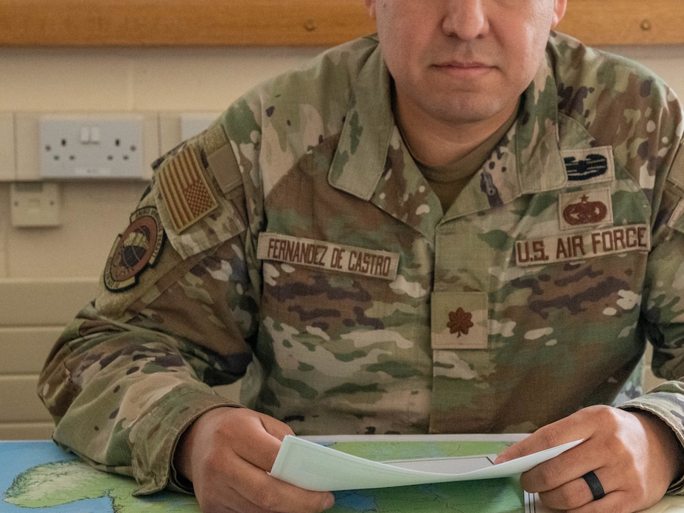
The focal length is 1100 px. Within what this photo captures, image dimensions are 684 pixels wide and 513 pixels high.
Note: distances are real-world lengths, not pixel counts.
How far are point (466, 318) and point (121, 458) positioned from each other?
1.45 feet

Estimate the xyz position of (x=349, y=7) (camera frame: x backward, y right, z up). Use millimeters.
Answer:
(-1940, 14, 443)

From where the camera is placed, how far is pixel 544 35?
1312 mm

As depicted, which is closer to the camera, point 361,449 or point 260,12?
point 361,449

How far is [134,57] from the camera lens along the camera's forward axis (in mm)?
1990

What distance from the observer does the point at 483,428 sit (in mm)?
1395

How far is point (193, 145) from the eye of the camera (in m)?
1.43

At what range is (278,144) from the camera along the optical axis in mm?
1406

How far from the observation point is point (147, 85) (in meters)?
2.00

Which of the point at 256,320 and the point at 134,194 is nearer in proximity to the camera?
the point at 256,320

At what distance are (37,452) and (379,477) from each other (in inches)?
17.7

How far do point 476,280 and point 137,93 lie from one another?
898 mm

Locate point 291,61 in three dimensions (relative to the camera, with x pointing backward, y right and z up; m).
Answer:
(-1.99, -0.09, 0.35)

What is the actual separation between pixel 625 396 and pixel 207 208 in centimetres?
61

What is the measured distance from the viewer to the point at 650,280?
135 cm

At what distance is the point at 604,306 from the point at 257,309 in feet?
1.45

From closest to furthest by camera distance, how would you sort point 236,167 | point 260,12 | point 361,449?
1. point 361,449
2. point 236,167
3. point 260,12

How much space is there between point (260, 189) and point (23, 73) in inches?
31.0

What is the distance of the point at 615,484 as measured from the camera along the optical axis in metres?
0.98

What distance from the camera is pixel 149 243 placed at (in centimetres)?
136

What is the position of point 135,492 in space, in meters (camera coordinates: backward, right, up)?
(-1.10, -0.20, -0.23)

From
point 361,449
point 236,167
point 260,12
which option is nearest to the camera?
point 361,449

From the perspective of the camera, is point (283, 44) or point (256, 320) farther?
point (283, 44)
